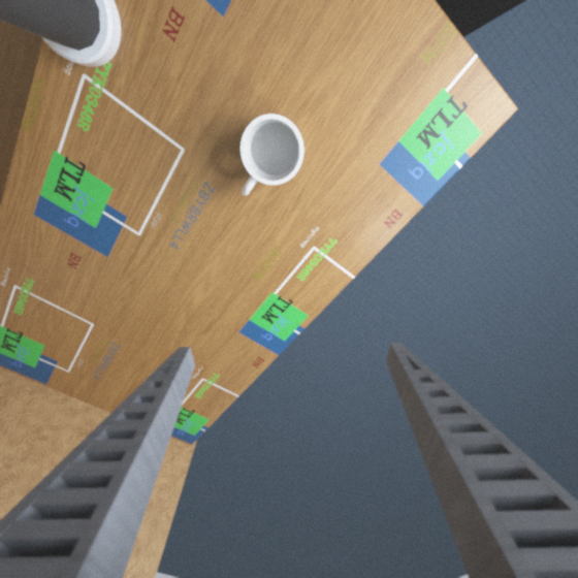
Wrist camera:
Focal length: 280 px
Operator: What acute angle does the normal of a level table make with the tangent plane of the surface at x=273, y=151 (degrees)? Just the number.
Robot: 90
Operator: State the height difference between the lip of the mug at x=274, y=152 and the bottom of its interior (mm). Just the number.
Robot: 60
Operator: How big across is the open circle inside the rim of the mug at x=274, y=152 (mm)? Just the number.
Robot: 64
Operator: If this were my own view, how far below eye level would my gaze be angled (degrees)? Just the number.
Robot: 62
